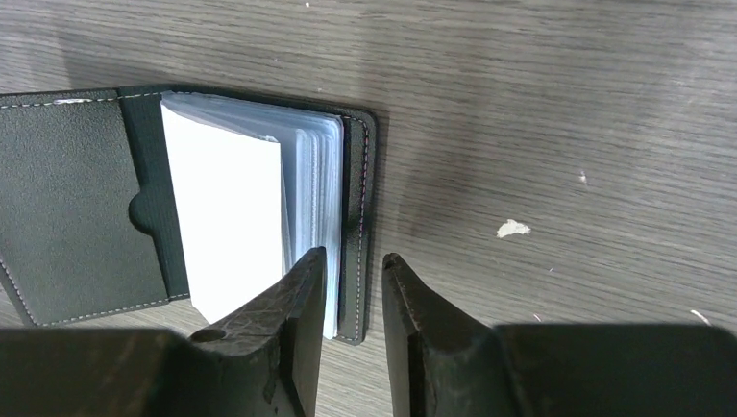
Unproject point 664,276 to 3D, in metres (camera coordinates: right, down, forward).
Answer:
(0.092, 0.021, 0.130)

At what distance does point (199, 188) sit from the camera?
0.499 ft

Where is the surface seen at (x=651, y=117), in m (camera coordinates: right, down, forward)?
(0.076, -0.024, 0.112)

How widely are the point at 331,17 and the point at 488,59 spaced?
0.049 metres

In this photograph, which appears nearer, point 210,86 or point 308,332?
point 308,332

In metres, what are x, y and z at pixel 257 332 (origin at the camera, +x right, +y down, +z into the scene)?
(-0.020, 0.023, 0.076)

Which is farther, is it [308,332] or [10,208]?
[10,208]

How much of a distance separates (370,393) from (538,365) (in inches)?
7.36

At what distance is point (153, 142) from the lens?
0.507 feet

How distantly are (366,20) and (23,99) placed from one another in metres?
0.112

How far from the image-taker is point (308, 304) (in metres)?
0.096

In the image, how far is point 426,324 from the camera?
8.0cm

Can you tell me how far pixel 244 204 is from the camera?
0.143 meters

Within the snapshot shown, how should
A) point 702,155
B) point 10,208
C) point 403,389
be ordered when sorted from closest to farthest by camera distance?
point 403,389
point 702,155
point 10,208

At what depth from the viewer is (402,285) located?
0.344 feet

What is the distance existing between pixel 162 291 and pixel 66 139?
75 millimetres

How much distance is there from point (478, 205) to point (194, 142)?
0.327 feet

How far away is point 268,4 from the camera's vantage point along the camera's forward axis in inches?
5.17

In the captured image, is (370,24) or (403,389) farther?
(370,24)

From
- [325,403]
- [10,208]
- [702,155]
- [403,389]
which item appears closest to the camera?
[403,389]

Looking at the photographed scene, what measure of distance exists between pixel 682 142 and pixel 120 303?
0.688ft

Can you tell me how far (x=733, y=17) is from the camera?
0.321 feet

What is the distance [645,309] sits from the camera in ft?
0.449
